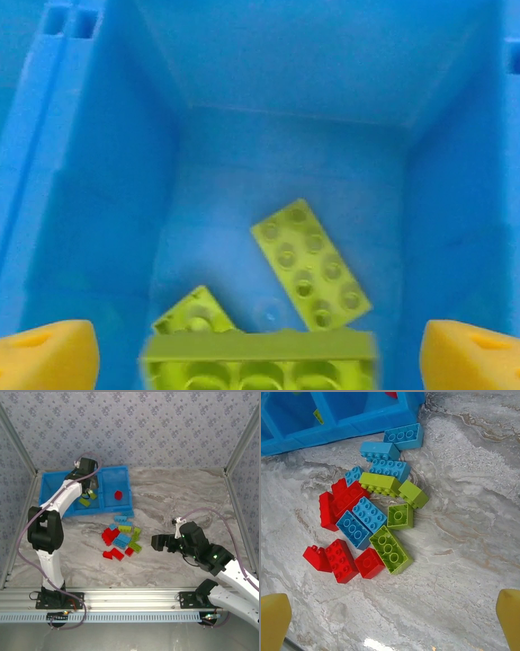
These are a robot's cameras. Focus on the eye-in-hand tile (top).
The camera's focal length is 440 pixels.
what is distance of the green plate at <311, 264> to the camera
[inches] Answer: 8.7 in.
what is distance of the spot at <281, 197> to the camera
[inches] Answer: 9.5 in.
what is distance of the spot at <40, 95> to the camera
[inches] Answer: 5.6 in.
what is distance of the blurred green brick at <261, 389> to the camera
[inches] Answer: 4.3 in.
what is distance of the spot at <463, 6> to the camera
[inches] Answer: 5.8 in.
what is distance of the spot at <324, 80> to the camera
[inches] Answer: 8.2 in.
